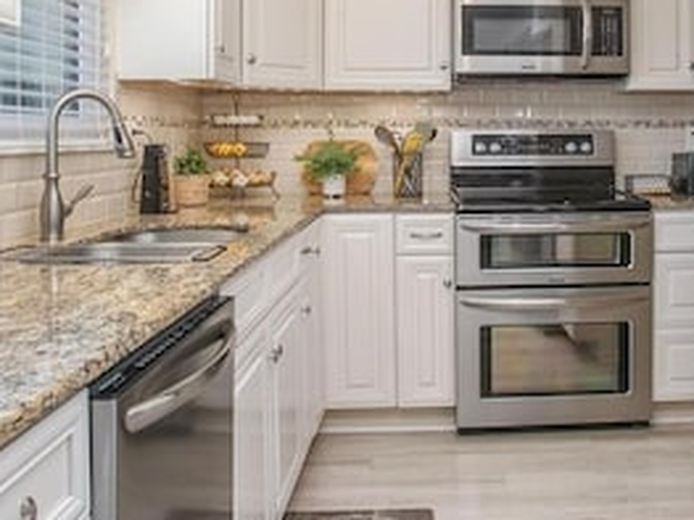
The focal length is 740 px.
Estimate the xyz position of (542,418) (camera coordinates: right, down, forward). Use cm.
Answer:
(79, 61, 292)

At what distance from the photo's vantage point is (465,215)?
9.37ft

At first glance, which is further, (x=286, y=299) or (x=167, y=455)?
(x=286, y=299)

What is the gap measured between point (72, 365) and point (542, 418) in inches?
89.5

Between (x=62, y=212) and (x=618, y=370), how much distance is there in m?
2.06

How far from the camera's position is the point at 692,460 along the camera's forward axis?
262 cm

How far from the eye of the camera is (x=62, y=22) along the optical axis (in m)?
2.36

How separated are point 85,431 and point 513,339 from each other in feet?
6.88

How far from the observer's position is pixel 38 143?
219 centimetres

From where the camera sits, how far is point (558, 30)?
2976 millimetres

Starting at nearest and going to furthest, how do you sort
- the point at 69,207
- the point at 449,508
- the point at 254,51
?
the point at 69,207 → the point at 449,508 → the point at 254,51

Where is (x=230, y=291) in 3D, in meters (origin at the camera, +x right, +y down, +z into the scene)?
(-0.23, 0.06, 1.69)

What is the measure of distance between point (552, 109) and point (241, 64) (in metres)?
1.45

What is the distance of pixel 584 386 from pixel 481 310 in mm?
514

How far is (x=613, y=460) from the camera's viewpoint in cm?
268

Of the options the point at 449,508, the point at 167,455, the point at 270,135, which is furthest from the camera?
the point at 270,135

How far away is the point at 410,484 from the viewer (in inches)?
104

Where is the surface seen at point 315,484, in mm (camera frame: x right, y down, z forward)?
(-76, 740, 2702)

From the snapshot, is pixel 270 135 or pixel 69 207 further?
pixel 270 135

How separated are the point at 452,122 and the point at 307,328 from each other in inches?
50.9

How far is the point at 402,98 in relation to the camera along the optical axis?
3422 millimetres

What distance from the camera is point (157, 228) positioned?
2.42 metres
